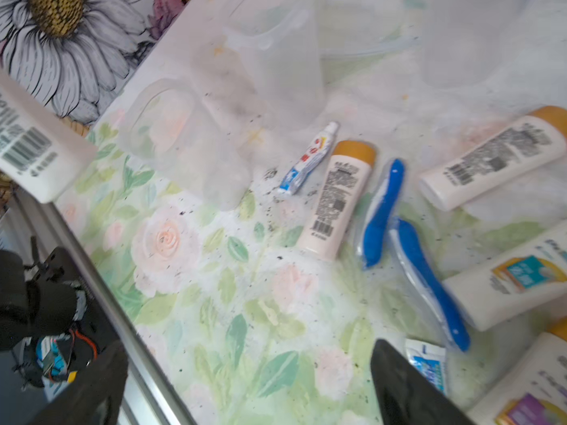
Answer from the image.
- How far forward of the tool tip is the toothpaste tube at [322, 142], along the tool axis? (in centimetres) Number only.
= 23.8
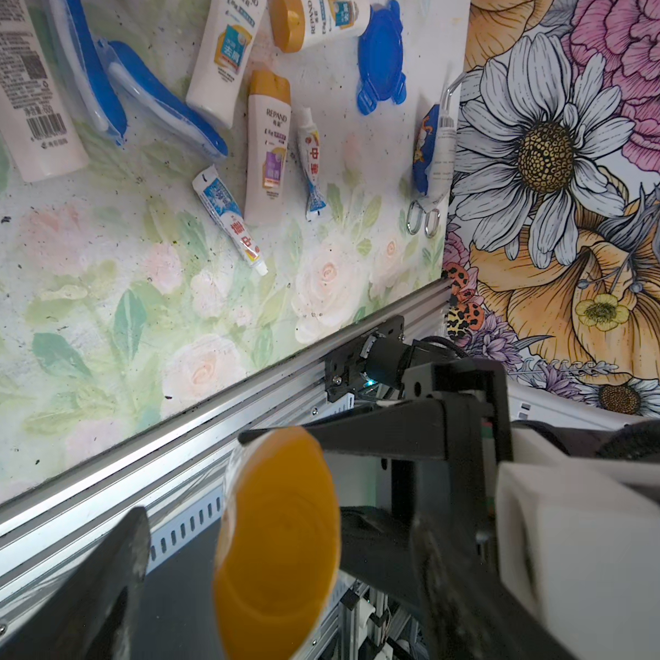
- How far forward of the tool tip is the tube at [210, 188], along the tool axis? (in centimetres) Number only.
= 26.1
